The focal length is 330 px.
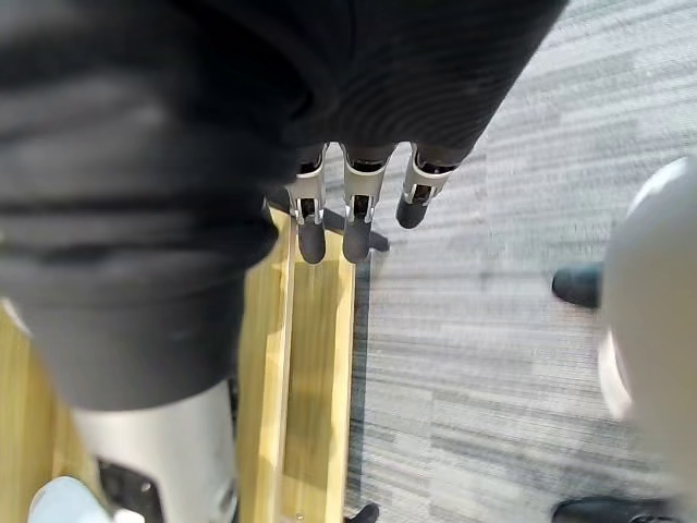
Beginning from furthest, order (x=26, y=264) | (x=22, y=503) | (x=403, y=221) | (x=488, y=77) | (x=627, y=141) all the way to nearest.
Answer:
(x=627, y=141) → (x=22, y=503) → (x=403, y=221) → (x=488, y=77) → (x=26, y=264)

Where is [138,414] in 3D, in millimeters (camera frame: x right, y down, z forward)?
(-32, 22, 52)

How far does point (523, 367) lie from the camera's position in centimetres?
52.1

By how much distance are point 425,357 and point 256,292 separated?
33.9 cm

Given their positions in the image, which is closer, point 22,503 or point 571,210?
point 22,503

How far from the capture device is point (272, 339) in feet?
1.456

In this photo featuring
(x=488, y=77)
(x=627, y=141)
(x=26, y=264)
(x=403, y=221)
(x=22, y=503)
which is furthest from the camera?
(x=627, y=141)

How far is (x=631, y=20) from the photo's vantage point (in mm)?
471

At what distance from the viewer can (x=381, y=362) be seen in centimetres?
65.3

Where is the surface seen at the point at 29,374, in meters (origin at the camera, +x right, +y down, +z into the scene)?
(-0.366, 0.119, 0.384)

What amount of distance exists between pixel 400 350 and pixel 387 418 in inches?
5.36

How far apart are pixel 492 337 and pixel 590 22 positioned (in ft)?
1.695

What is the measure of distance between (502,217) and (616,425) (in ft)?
1.118

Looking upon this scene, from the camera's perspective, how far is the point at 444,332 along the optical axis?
23.25 inches

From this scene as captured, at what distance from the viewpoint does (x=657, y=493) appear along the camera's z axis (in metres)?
0.421

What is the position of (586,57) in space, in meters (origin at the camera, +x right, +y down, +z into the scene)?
(0.381, -0.335, 0.501)

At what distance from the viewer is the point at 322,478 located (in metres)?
0.573

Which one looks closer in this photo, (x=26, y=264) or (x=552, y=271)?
(x=26, y=264)

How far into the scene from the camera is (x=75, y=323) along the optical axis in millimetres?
47

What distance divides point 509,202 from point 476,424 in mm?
376

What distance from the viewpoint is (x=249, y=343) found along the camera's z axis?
449mm

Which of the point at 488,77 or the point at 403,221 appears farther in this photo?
the point at 403,221

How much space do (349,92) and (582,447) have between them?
60.8 cm
